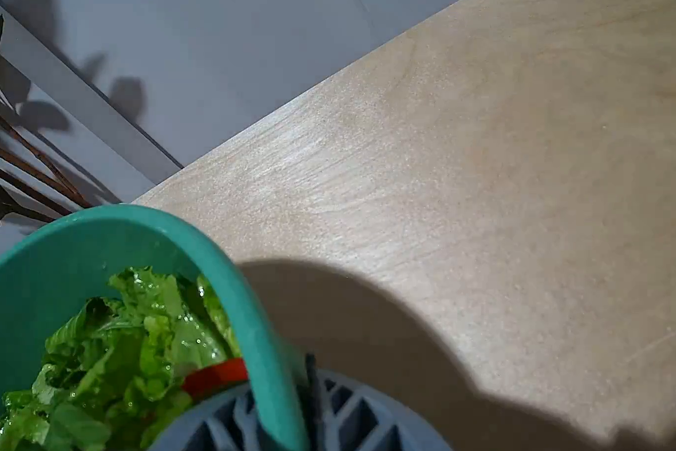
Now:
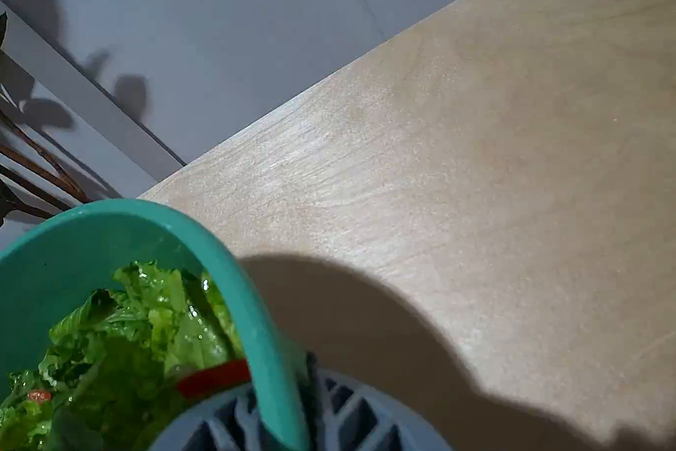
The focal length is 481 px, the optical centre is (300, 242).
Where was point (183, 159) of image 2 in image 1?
[179, 162]
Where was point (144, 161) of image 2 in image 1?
[140, 163]
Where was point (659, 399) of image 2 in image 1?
[647, 404]
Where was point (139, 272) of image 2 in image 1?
[135, 278]
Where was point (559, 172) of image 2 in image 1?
[549, 179]
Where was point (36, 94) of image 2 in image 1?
[33, 96]
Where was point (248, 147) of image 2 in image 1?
[242, 153]
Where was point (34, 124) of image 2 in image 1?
[31, 127]
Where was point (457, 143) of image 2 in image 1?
[447, 150]
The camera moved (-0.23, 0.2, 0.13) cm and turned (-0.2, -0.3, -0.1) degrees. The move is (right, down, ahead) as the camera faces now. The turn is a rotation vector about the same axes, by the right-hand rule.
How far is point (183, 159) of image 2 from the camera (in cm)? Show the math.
In image 1: (179, 162)
Lens distortion: small
With the camera's turn undone = (179, 162) rotated by (0.2, 0.3, 0.1) degrees = (182, 160)
Parallax in x = 182 − 183 = -1 px, too small to triangulate
Estimated depth ≈ 168.1 cm
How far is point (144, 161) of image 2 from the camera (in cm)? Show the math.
In image 1: (140, 163)
Lens distortion: small
With the camera's turn undone = (140, 163) rotated by (0.2, 0.3, 0.1) degrees = (143, 161)
Parallax in x = 143 − 144 = -1 px, too small to triangulate
Estimated depth ≈ 146.4 cm
